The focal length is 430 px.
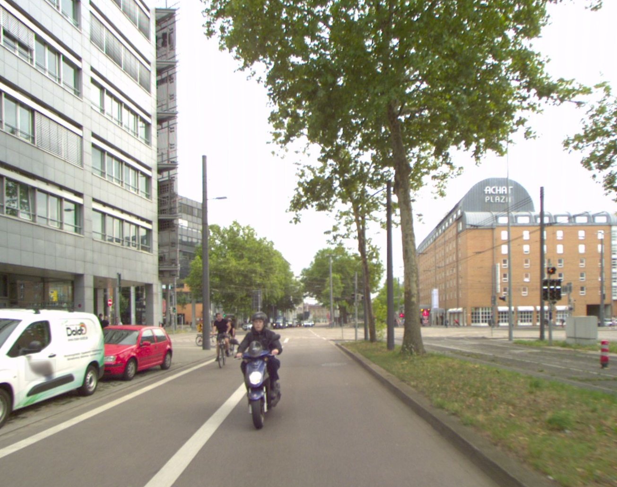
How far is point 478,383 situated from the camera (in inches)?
343

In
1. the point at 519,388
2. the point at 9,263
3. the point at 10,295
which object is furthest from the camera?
the point at 10,295

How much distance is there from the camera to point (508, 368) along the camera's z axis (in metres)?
13.3

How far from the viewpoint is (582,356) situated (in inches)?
665

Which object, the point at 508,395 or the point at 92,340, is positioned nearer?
the point at 508,395

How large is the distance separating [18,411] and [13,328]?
136cm

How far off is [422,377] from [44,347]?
25.6ft

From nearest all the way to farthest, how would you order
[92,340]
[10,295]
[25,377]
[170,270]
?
[25,377]
[92,340]
[10,295]
[170,270]

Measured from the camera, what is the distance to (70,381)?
796cm

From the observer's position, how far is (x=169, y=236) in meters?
28.4

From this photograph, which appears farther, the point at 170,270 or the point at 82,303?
the point at 170,270

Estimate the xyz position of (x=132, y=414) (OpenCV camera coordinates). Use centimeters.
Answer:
(-325, 313, 744)

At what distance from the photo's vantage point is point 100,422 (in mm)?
6966

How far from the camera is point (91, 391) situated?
8879 millimetres

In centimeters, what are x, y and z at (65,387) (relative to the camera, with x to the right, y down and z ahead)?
(-453, 268, 763)

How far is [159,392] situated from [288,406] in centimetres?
393

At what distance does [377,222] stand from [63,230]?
15.5 m

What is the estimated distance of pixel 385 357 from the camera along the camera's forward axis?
13902 mm

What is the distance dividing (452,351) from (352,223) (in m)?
8.70

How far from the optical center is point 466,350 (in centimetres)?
2100

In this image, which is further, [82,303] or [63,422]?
[82,303]

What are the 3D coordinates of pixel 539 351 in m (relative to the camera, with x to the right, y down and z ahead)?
(11.01, 5.16, 20.07)

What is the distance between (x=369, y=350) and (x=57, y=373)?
12770 mm
